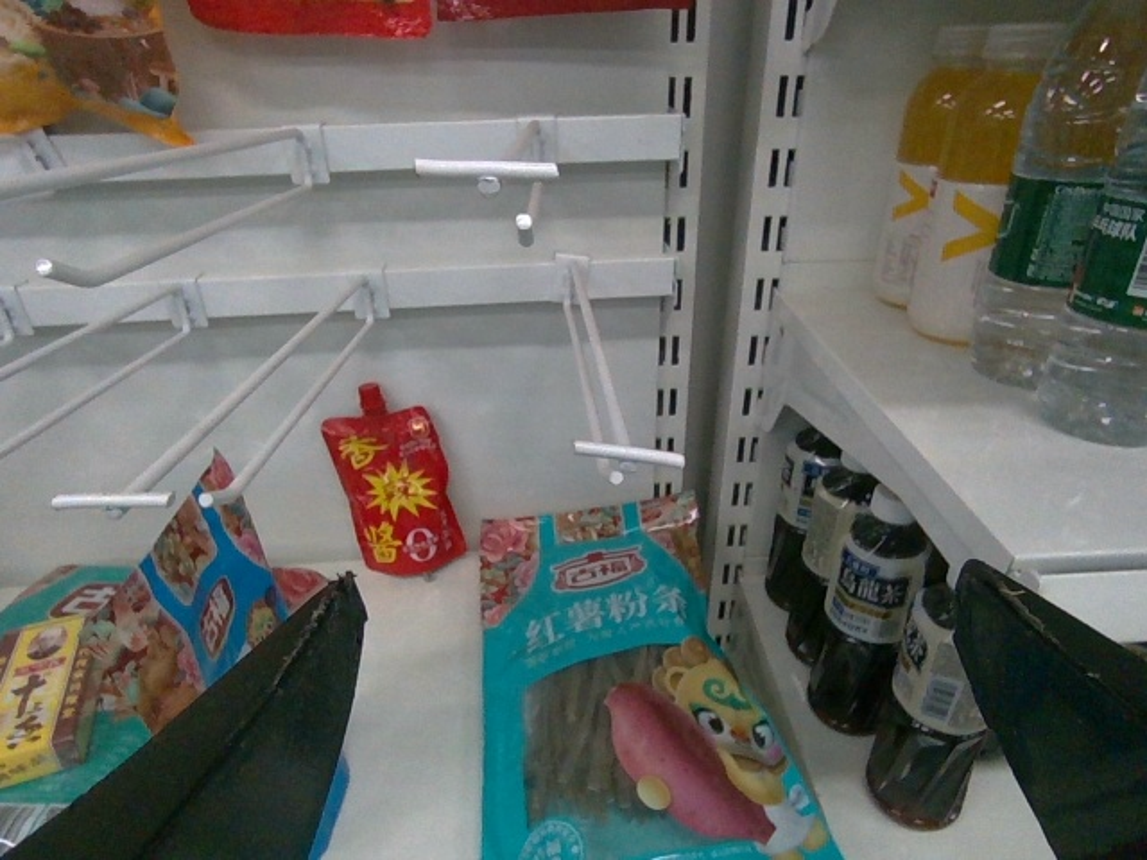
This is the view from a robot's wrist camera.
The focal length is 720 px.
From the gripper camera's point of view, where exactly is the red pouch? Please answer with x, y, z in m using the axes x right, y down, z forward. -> (-0.166, 0.031, 0.618)
